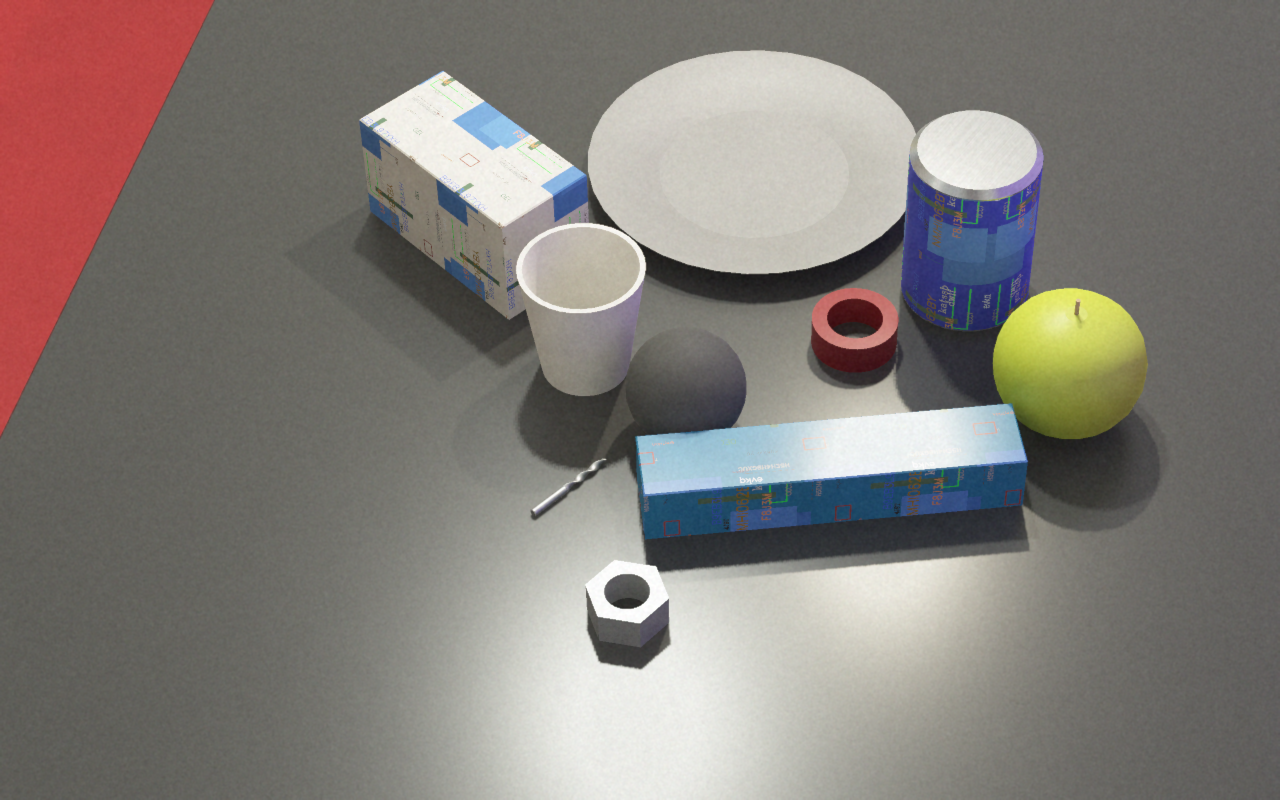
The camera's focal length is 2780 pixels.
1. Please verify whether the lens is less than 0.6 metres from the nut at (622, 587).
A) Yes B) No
B
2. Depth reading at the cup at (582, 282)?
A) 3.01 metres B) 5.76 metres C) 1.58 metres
C
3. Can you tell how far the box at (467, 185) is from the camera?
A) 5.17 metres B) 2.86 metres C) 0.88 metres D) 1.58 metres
D
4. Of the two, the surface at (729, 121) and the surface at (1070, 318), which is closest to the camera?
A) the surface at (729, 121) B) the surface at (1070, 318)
B
